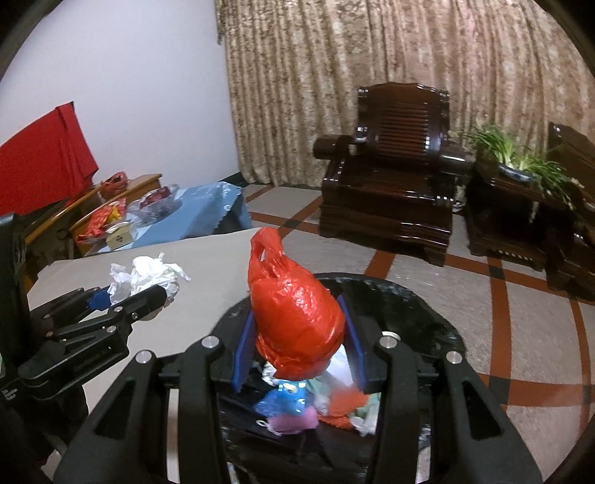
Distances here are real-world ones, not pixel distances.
Distance from the spot at (290, 309) to the spot at (225, 143)?
~2.675 meters

Tell me the distance between the camera and the spot at (272, 145).
~2.233 meters

How much more depth does the spot at (225, 143) have than the spot at (290, 309)?
~2.245 meters

Please report the distance between the lens and the spot at (162, 240).
~0.658 meters

What's the z-distance of the spot at (308, 299) from the camera?
~0.103 meters

What is the distance between the camera and the spot at (237, 133)?
~2.381 meters

